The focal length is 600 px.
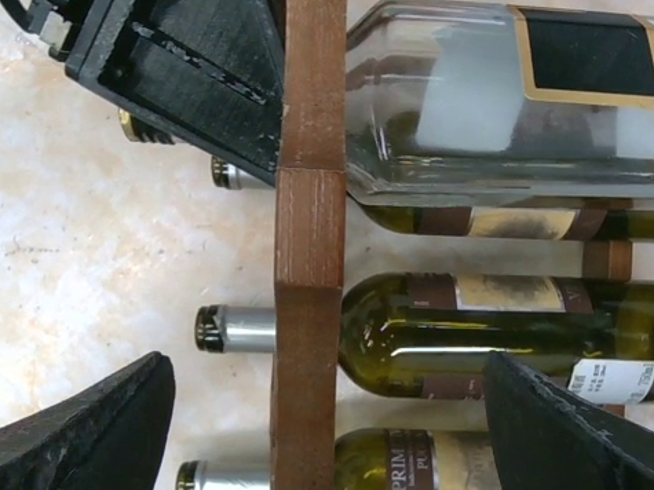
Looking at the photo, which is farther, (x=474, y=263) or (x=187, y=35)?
(x=474, y=263)

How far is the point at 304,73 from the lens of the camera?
0.146 m

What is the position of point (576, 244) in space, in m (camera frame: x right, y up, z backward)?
(0.172, 0.000, -0.406)

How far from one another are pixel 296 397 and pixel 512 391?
52mm

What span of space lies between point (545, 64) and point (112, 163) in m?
0.275

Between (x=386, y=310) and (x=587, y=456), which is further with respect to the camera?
(x=386, y=310)

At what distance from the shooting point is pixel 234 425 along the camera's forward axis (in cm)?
38.3

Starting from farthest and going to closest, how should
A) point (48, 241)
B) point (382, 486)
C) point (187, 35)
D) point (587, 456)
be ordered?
1. point (48, 241)
2. point (382, 486)
3. point (187, 35)
4. point (587, 456)

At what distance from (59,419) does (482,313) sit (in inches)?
10.51

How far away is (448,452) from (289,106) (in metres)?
0.260

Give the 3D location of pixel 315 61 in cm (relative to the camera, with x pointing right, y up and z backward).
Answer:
(-0.3, 4.4, -14.7)

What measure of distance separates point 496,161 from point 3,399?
1.099ft

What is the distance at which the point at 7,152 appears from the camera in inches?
14.85

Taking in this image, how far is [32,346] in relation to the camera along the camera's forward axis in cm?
37.5

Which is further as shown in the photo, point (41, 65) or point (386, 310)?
point (41, 65)

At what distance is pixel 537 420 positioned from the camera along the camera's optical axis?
0.107m

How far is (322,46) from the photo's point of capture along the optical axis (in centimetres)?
14.7

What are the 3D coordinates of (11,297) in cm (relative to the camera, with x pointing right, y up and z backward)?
(-19.7, -3.4, -37.5)

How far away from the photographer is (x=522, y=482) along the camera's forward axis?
0.116m

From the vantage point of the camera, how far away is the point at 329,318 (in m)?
0.143

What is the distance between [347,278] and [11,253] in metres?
0.212

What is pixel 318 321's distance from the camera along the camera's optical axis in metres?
0.143

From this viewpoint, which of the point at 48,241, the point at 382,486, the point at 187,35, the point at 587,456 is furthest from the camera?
the point at 48,241
